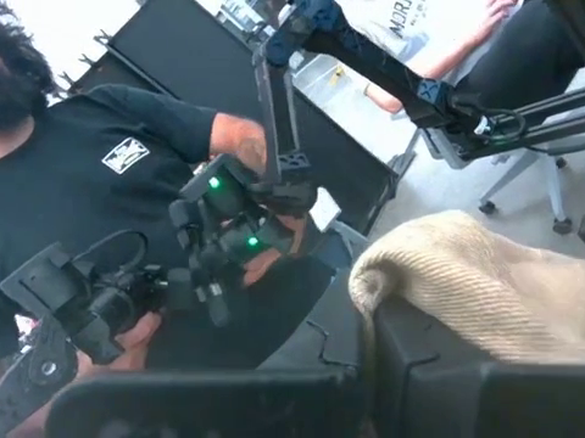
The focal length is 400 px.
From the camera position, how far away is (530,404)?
0.034 meters

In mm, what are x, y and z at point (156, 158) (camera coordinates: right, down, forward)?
(-236, -105, 707)

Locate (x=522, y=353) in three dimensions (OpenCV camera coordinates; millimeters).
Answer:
(48, 28, 78)

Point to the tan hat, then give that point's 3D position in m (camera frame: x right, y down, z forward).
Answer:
[458,286], at (0.036, 0.014, 0.081)

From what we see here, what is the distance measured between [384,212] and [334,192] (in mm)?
384

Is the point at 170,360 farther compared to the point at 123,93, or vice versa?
the point at 123,93

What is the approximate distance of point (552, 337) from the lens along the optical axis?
77 millimetres

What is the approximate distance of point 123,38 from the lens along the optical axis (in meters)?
1.895

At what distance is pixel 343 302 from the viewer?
0.271 ft

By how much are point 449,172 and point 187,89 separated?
1.464 metres

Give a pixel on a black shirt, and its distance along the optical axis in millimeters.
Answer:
[94, 158], 675 millimeters

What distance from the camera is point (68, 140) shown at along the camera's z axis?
67.7cm

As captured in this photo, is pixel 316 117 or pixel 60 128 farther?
pixel 316 117

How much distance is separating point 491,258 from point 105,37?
223.4 cm

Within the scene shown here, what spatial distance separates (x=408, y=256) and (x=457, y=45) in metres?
1.294

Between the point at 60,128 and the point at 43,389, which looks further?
the point at 60,128

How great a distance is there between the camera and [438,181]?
7.249ft

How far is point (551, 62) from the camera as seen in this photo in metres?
0.783

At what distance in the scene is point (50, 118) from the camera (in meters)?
0.684
